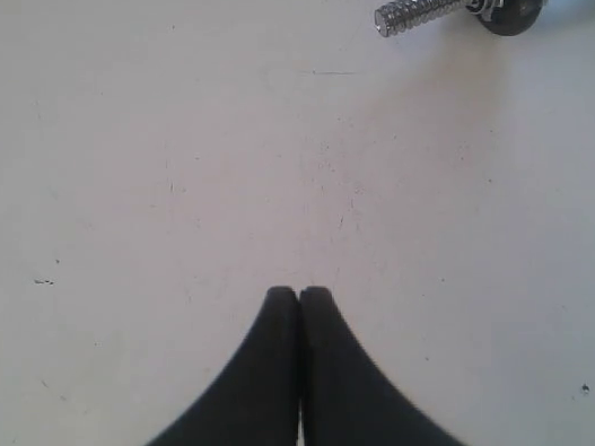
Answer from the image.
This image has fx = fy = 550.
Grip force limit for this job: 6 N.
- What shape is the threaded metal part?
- It is a straight, cylindrical rod with ridges around it.
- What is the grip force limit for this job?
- 6 N
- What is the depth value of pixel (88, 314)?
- approx. 14.2 inches
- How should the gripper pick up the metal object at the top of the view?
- Move closer, then grip firmly across the rod.
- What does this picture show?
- A scuffed, pale surface with a threaded metal rod and a dark rounded part at the top edge, and dark gripper fingers at the bottom.
